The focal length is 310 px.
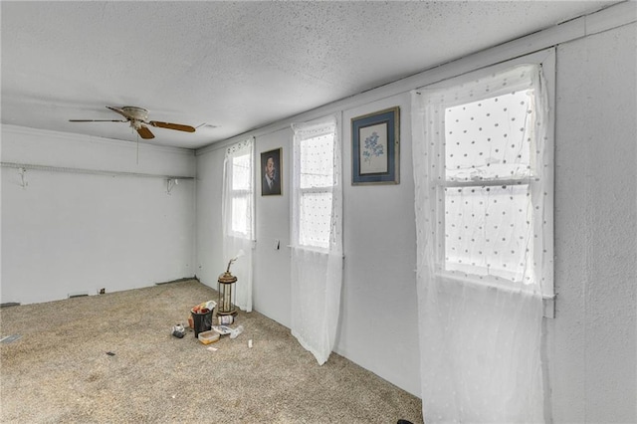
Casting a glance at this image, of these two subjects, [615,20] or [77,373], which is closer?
[615,20]

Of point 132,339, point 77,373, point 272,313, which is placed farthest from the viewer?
point 272,313

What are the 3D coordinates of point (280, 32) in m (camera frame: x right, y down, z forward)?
(-0.21, -0.98, 1.70)

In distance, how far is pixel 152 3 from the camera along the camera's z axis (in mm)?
1460

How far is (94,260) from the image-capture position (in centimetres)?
463

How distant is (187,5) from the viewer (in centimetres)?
146

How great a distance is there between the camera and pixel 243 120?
3586 mm

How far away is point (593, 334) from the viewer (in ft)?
5.08

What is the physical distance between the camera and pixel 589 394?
1.56m

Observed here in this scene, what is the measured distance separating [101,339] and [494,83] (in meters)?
4.06

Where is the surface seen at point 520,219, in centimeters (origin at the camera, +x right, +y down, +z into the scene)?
(113, 4, 175)

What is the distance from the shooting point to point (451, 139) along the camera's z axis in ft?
6.68

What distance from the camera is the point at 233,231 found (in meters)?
4.46

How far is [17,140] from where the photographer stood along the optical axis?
4.02 m

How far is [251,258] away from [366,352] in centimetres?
196

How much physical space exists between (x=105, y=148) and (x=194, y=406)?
13.6 ft

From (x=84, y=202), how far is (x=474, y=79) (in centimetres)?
514

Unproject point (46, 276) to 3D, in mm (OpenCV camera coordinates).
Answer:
(-3731, 880, 4266)

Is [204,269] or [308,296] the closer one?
[308,296]

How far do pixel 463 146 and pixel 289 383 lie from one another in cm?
216

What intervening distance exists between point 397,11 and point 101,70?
2063 millimetres

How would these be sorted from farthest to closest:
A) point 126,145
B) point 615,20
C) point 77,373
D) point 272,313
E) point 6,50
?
point 126,145, point 272,313, point 77,373, point 6,50, point 615,20

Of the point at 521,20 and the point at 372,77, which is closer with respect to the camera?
the point at 521,20
